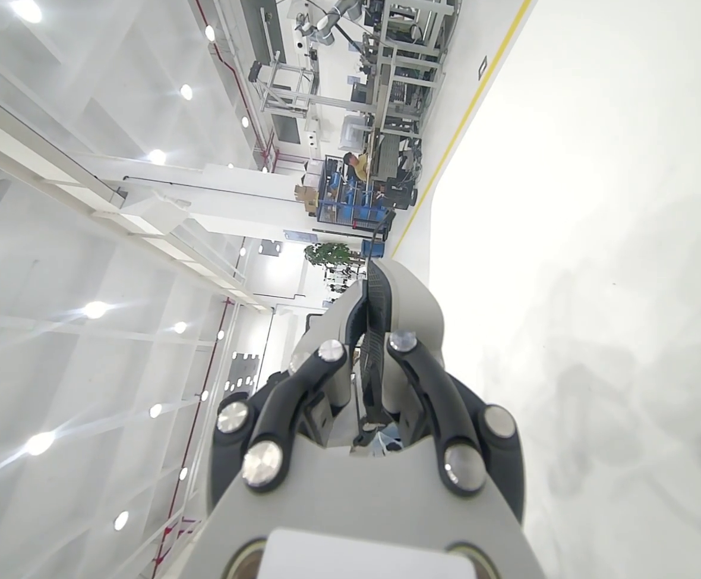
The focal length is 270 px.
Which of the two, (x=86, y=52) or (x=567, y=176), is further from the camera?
(x=86, y=52)

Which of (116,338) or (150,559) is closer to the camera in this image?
(116,338)

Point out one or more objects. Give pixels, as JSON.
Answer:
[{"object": "thin black plastic zip tie", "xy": [387, 213]}]

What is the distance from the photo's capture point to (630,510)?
0.143 meters

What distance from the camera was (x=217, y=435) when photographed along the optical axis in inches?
2.75

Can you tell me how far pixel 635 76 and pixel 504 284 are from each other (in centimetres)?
18.9

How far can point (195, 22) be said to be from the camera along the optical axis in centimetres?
467.5

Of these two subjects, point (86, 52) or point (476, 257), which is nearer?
point (476, 257)

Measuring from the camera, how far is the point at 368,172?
382.3 centimetres

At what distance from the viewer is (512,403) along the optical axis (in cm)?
25.1

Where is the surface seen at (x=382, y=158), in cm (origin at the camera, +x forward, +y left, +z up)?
(379.6, -48.4, 195.3)

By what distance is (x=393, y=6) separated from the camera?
2850 mm

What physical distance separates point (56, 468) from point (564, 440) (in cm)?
556.9

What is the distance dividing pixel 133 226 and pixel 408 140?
451.3 centimetres

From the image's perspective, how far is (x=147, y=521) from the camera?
510.8 cm

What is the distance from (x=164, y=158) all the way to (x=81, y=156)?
1.162 m

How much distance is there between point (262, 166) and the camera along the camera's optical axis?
652.6 centimetres

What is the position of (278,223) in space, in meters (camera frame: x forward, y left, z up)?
(5.034, 1.342, 1.272)
